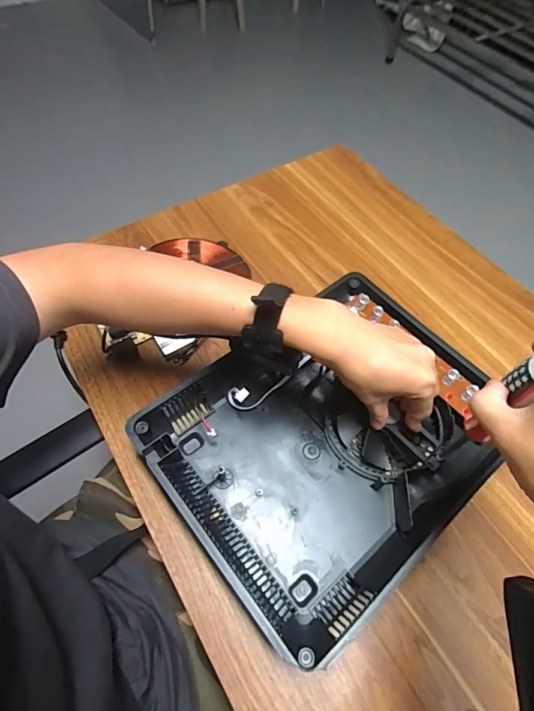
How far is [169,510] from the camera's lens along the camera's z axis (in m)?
0.416

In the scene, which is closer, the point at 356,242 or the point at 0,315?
the point at 0,315

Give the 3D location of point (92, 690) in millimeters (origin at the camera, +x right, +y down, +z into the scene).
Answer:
(-151, 290, 345)

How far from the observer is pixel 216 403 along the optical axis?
1.506ft

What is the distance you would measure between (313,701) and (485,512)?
0.246 meters

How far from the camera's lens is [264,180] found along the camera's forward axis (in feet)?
2.286

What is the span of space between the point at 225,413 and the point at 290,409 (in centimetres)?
7.4

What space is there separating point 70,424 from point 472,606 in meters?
0.515

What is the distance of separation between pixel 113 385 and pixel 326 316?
11.46 inches

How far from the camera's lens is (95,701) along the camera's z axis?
340 millimetres

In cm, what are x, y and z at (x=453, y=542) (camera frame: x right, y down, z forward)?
(18.9, 19.0, 40.6)

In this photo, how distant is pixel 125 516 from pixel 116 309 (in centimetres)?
32.3

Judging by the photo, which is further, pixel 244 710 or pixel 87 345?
pixel 87 345

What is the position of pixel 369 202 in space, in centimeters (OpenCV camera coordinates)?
(17.4, -26.0, 67.8)

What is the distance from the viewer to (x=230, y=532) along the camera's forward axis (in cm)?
38.7

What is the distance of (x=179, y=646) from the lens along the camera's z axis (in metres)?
0.443

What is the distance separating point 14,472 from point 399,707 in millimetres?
493

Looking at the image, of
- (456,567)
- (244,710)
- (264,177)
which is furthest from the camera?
(264,177)

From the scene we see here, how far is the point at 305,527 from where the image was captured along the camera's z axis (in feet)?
1.289

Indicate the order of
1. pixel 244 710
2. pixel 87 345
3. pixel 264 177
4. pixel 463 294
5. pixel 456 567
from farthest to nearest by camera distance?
1. pixel 264 177
2. pixel 463 294
3. pixel 87 345
4. pixel 456 567
5. pixel 244 710

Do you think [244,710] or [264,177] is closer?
[244,710]

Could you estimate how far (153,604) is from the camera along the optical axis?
460 mm

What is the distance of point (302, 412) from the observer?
0.454 metres
